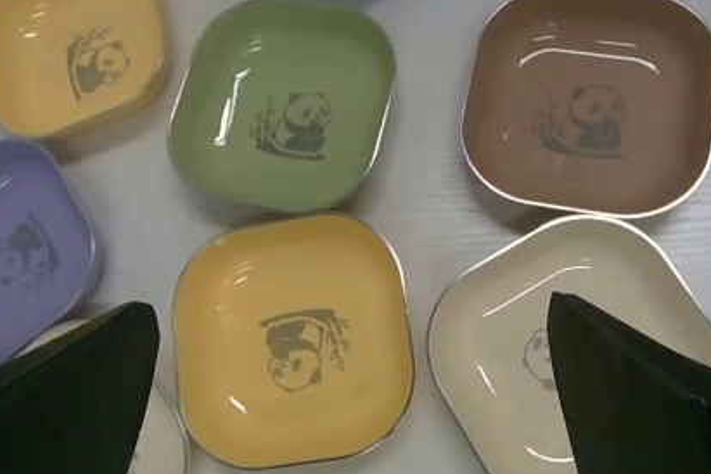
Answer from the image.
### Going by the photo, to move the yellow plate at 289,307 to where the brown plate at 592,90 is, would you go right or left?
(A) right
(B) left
A

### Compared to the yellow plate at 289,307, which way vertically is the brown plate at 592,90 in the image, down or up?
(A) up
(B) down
A

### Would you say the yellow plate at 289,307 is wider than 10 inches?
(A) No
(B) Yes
A

